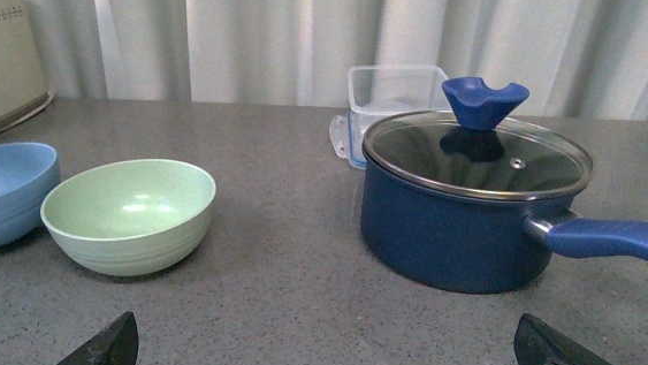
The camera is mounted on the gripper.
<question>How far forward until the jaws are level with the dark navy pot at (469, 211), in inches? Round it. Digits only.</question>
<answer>8</answer>
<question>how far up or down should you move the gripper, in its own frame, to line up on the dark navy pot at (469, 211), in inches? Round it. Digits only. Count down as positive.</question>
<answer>3</answer>
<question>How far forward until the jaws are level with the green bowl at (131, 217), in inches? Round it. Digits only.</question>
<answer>12</answer>
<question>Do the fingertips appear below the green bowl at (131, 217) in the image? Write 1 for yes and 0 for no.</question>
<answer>1</answer>
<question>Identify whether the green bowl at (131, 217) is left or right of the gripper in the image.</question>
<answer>left</answer>
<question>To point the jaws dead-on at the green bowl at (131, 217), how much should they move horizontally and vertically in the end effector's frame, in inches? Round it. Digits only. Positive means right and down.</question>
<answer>-6, 5</answer>
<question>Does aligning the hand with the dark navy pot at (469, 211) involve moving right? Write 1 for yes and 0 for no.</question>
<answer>1</answer>
